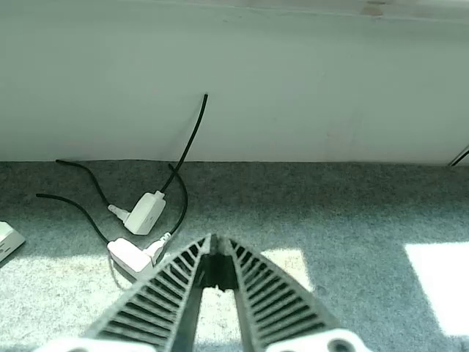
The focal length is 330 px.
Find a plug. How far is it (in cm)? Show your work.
Position in the image: (139, 221)
Opposite edges: (136, 203), (146, 233)
Apparent size = sqrt((146 - 136)**2 + (233 - 203)**2) = 32 px
Actual size ~ 4.0 cm
Distance from the camera = focal length * actual size / apparent size = 330 * 4.0 / 32 = 41.2 cm
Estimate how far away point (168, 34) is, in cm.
34.0
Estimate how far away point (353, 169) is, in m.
0.51
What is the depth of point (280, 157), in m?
0.50
